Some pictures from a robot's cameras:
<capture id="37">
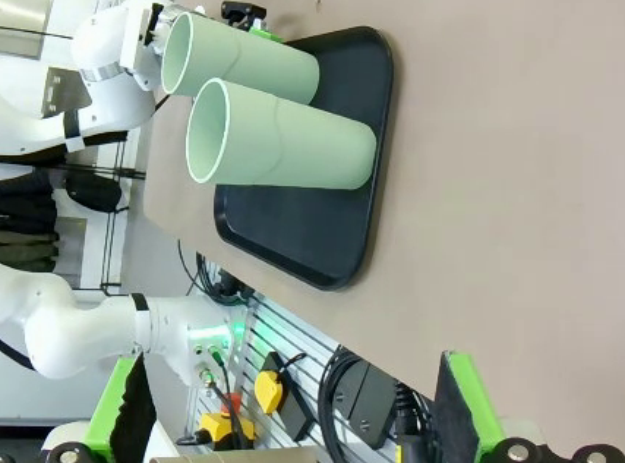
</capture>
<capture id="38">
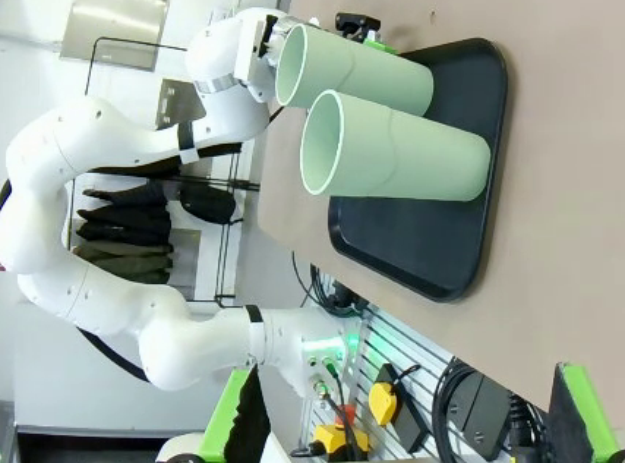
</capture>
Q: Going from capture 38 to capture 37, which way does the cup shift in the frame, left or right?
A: left
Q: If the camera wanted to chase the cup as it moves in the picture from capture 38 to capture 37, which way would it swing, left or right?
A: left
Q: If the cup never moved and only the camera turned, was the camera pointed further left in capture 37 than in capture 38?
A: no
